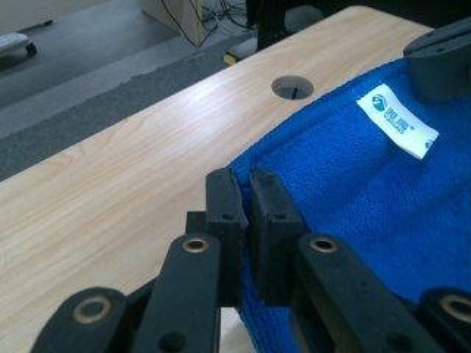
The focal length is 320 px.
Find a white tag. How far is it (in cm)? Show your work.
Position in the image: (411, 134)
Opposite edges: (369, 93), (428, 148)
Apparent size = √((428 − 369)² + (148 − 93)²) = 81 px
Actual size ≈ 3.3 cm
Distance from the camera = focal length × actual size ÷ apparent size = 320 × 3.3 ÷ 81 = 13.0 cm
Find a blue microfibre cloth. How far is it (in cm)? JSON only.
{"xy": [390, 202], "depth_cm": 13.2}
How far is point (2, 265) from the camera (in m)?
0.250
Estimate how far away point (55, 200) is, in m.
0.289
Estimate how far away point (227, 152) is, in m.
0.316
